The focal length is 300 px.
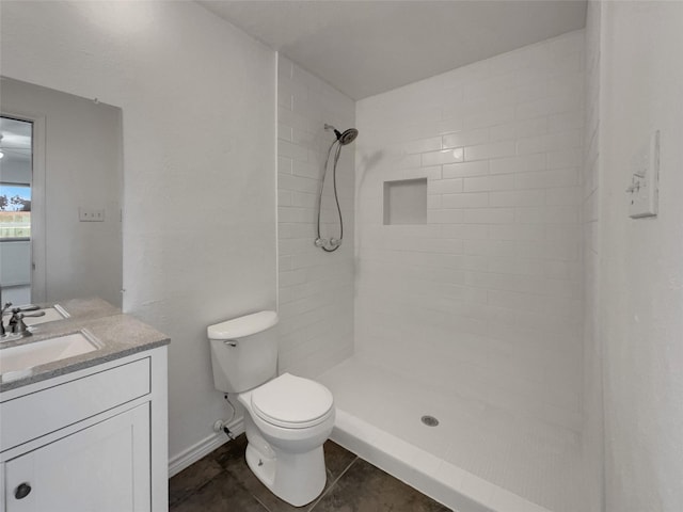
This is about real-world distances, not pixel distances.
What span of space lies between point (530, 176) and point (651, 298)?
66.7 inches

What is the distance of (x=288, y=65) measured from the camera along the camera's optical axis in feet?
6.67

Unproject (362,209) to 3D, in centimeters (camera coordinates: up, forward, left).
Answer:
(41, 266, -18)

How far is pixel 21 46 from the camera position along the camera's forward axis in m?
1.10

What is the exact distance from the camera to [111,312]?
1.32m

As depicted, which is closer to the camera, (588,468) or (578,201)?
(588,468)

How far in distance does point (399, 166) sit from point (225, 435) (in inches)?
87.6

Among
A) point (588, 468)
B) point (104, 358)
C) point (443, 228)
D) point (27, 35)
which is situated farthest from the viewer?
point (443, 228)

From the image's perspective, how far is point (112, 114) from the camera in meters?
1.31

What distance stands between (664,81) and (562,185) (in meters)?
1.65

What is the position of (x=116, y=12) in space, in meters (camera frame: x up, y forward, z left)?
(1.05, 1.30, 0.97)

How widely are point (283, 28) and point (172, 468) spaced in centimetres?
245

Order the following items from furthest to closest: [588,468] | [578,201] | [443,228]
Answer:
[443,228] > [578,201] > [588,468]

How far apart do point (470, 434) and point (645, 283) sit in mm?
1681

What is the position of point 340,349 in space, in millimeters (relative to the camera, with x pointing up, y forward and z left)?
(-820, 2645, 5)

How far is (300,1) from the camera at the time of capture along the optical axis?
151 centimetres

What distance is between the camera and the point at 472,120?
2.10 metres

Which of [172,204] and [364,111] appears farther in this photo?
[364,111]

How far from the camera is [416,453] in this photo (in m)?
1.56

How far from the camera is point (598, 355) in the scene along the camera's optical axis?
109cm

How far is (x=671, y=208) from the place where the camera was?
1.27ft

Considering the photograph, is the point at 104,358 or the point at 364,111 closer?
the point at 104,358

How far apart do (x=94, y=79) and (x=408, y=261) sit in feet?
6.91
